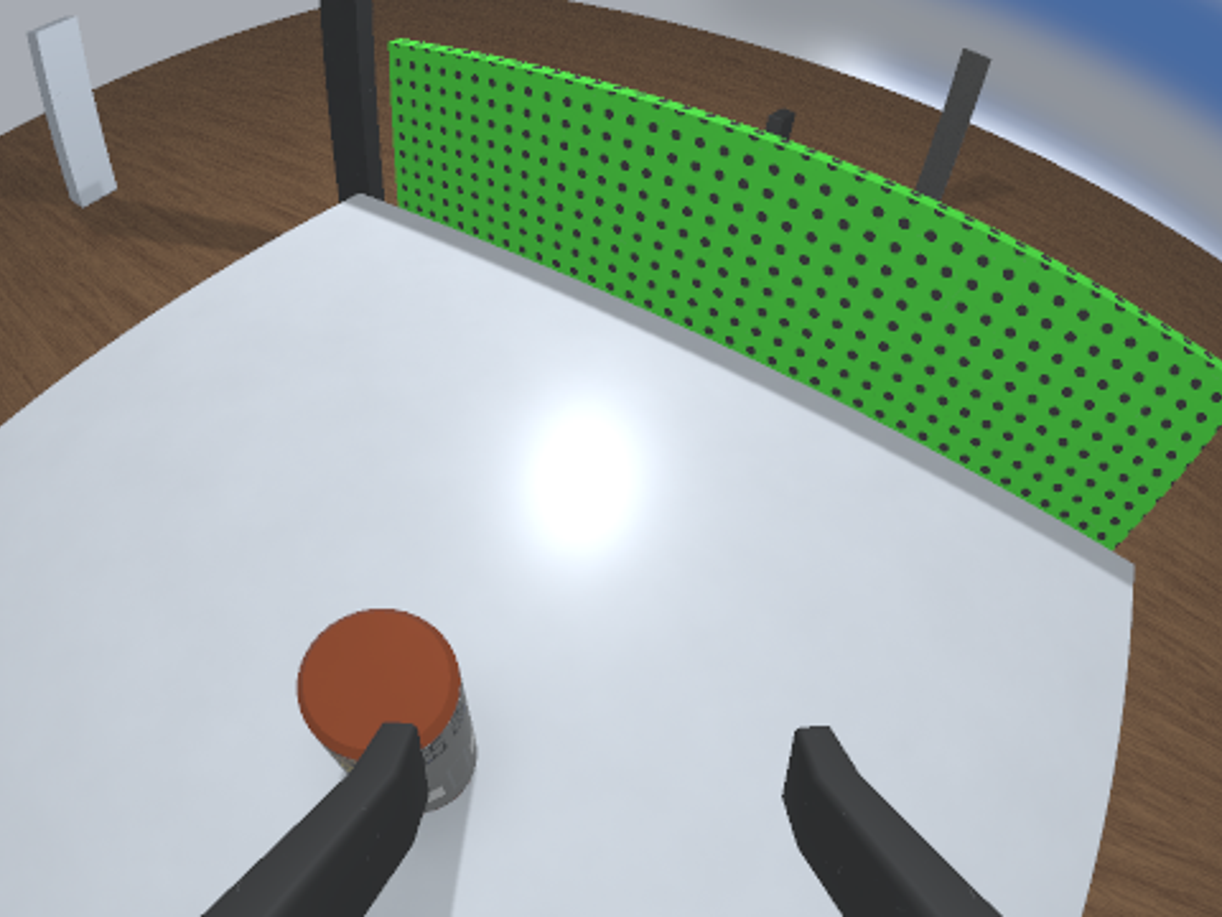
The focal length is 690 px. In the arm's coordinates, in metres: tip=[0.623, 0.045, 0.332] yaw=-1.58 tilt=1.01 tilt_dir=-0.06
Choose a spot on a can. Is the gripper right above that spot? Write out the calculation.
Can: pixel (390, 683)
Spot straight below the gripper: (564, 888)
Error right in the image ≈ -0.081 m
Error up in the image ≈ 0.069 m
Image right, in the arm's axes = (cos(yaw), sin(yaw)) = (cos(-1.58), sin(-1.58)) = (-0.009, -1.000)
Image up, in the arm's axes = (-sin(yaw), cos(yaw)) = (1.000, -0.009)
Move = error right * image right + error up * image up = -0.081 * (-0.009, -1.000) + 0.069 * (1.000, -0.009) = (0.070, 0.080) m
Goal = tip + move = (0.623, 0.045) + (0.070, 0.080) = (0.693, 0.125) m
Length of the move = sqrt(0.070^2 + 0.080^2) = 0.106 m
Lined up (within 0.02 m)? 0.106 >= 0.02, so no
